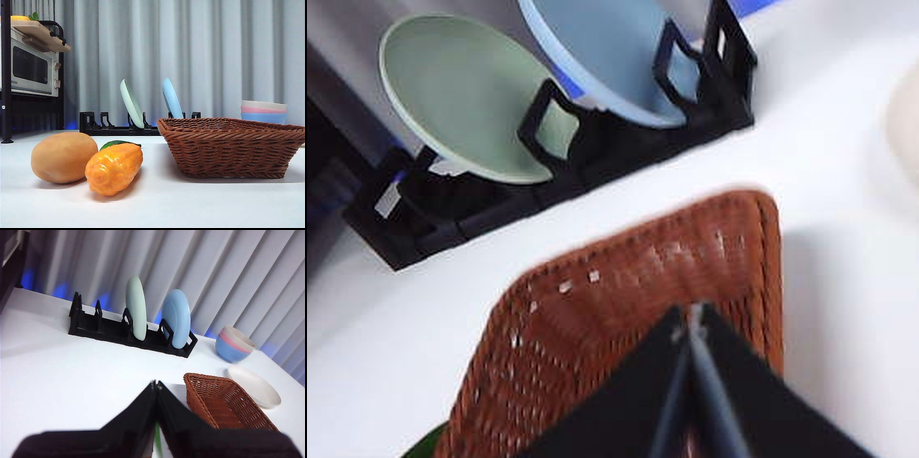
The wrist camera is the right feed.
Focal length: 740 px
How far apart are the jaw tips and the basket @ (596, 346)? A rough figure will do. 36 cm
